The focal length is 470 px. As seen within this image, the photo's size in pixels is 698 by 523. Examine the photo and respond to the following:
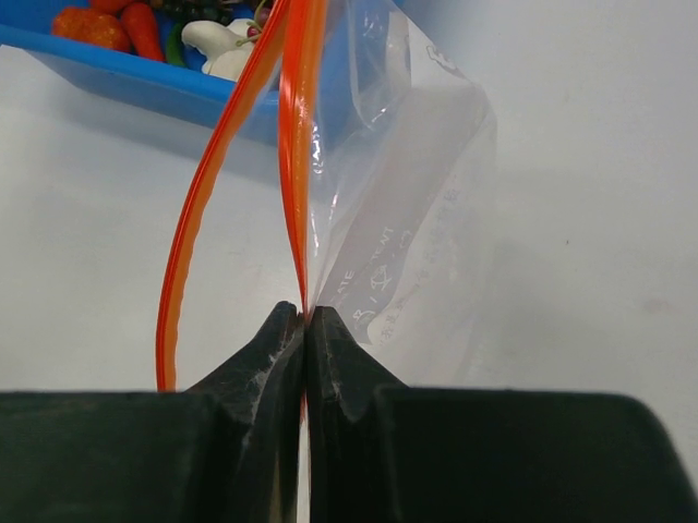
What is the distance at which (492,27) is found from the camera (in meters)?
0.450

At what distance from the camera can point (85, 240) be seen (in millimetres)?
454

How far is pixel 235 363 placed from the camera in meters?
0.096

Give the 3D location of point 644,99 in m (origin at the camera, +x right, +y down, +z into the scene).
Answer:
(0.242, -0.133, 0.402)

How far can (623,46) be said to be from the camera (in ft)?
1.379

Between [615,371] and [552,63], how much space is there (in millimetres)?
266

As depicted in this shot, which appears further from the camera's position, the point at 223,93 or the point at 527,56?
the point at 527,56

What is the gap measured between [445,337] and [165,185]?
0.303 m

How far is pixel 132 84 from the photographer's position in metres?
0.418

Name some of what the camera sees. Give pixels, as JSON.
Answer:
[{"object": "clear zip-top bag", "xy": [411, 207]}]

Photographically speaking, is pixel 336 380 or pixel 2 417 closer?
pixel 2 417

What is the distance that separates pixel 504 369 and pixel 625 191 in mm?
170

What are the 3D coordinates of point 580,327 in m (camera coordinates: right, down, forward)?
(0.168, 0.048, 0.354)

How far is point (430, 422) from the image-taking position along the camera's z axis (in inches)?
1.33

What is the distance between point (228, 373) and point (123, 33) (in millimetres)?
522

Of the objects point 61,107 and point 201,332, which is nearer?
point 201,332

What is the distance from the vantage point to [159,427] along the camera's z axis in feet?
0.113

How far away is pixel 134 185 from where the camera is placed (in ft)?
1.520
